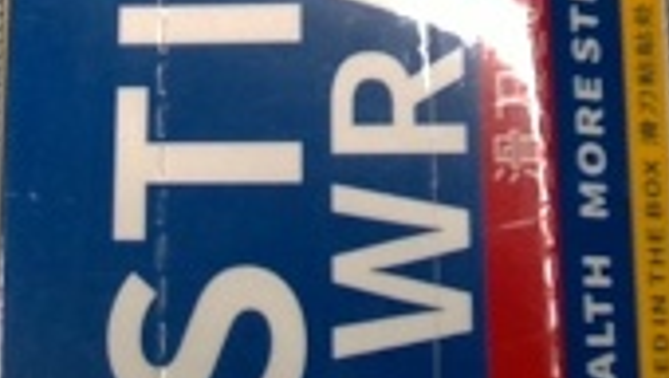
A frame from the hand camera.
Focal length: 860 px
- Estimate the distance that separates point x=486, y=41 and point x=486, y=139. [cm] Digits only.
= 0.8
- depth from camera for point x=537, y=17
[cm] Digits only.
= 6.9
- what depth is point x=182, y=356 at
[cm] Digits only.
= 6.4
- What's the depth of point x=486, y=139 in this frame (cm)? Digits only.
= 6.7
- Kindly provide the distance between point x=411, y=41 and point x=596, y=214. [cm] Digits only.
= 1.9
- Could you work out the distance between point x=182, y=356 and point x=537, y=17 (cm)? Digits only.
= 3.8
